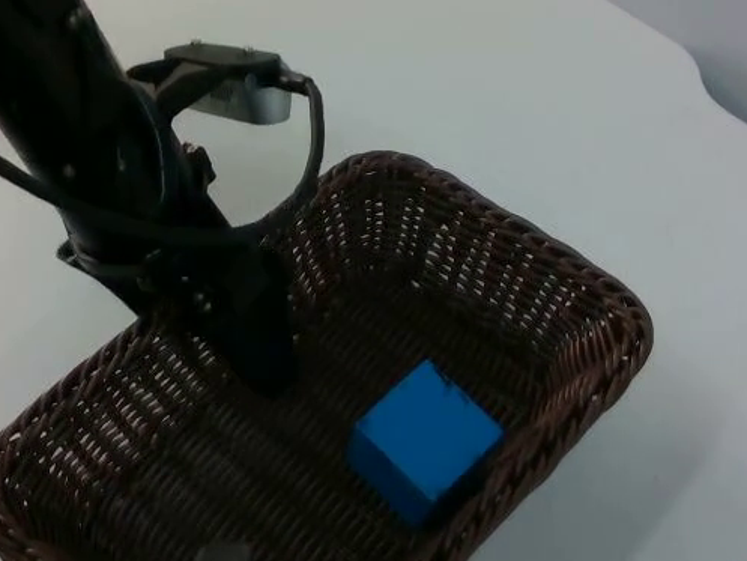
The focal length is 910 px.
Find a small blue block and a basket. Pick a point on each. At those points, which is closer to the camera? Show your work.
Small blue block: at (424, 432), depth ≈ 41.5 cm
Basket: at (148, 459), depth ≈ 47.0 cm
Compare the depths: 41.5 < 47.0
Answer: small blue block
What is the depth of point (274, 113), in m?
0.417
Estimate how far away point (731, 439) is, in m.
0.482
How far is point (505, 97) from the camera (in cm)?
62.1
